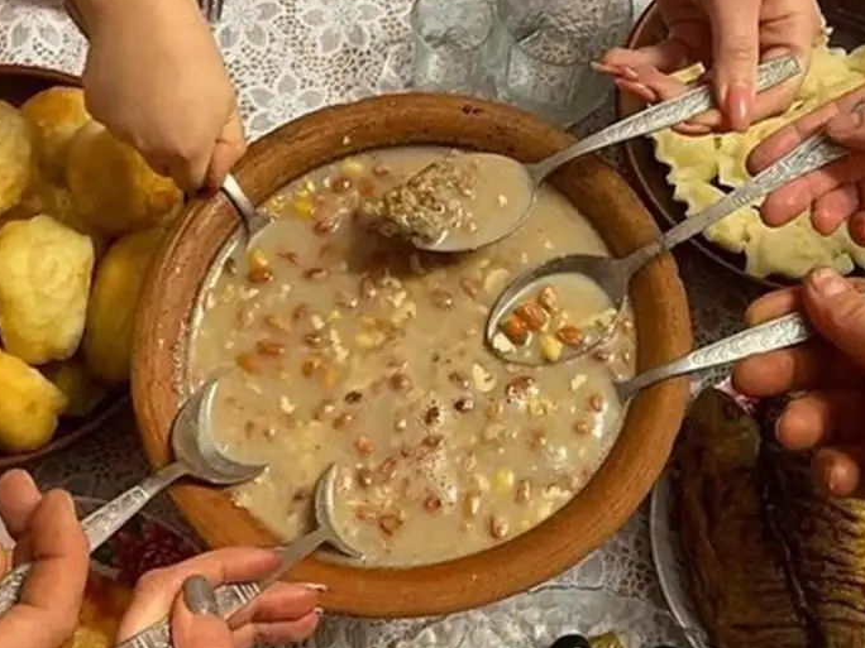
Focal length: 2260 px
- How wide should I open the fingers to get around the brown ceramic bowl at <378, 134> (centimeters)? Reply in plain English.
- The true width of the brown ceramic bowl at <378, 134> is 23.8 centimeters.
- Need to know how long the spoon in bowl at <519, 183> is before moving on. Measure in centimeters. Reply in plain English.
- Judging from the image, the spoon in bowl at <519, 183> is about 20.1 centimeters long.
- Tell me how long the metal spoon at <574, 150> is, end to end. Measure in centimeters. Reply in plain English.
- Along its longest axis, the metal spoon at <574, 150> measures 19.2 centimeters.
- Work out how far the metal spoon at <574, 150> is from the camera's viewpoint. Measure in centimeters. Reply in plain English.
- Judging by eye, the metal spoon at <574, 150> is 102.7 centimeters from the camera.
